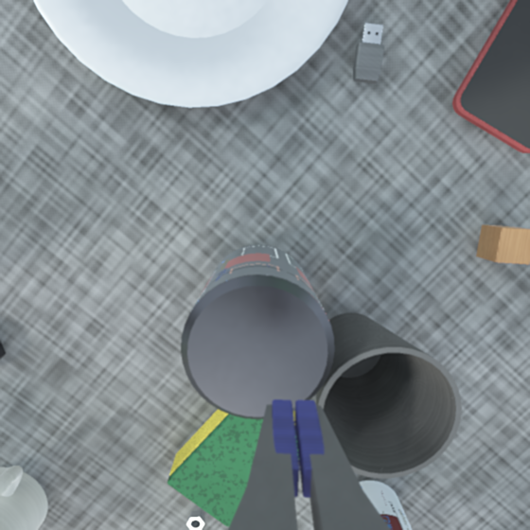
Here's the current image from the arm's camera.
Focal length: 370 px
| the nut seen at x=194, y=523 left or right of hand | Left. |
| gripper nearer the can seen at x=256, y=334 vs the cup seen at x=387, y=399 | The can. |
| TCP correction for the spot at pixel x=475, y=468 | Right 16.7 centimetres; down 15.6 centimetres. |
| the spot at pixel x=257, y=160 horizontal side vs hand | Left. |
| end effector lateral offset to the sponge seen at x=217, y=464 | Left 4.6 centimetres. |
